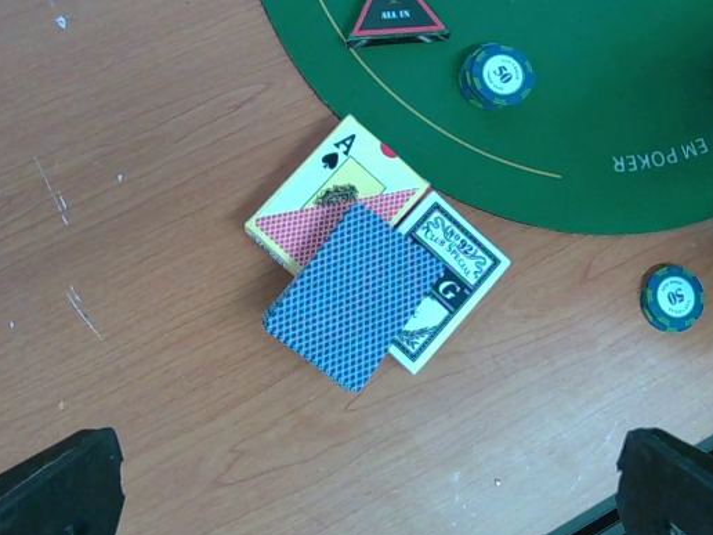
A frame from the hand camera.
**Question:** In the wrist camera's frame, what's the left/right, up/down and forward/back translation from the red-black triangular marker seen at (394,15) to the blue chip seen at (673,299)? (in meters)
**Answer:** right 0.179 m, down 0.181 m, forward 0.000 m

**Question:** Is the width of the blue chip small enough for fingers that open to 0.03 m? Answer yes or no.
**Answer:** no

